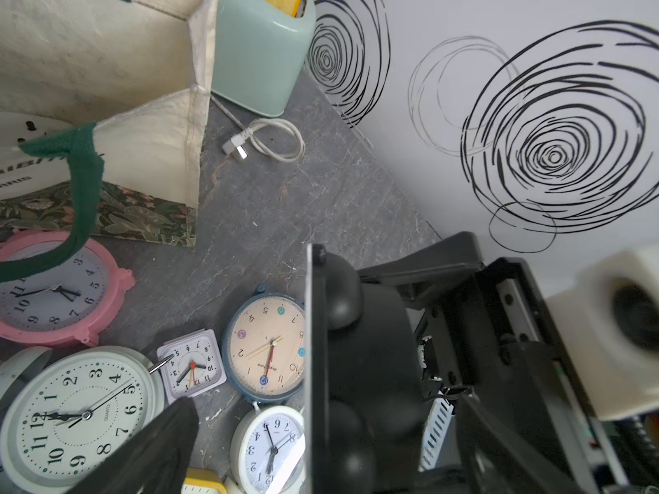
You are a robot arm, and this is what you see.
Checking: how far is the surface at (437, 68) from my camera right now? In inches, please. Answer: 20.7
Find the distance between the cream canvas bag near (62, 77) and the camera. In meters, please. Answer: 0.260
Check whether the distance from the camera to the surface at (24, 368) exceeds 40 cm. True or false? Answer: false
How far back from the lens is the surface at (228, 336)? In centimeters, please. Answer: 32.4
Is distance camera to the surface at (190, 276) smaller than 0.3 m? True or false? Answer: false
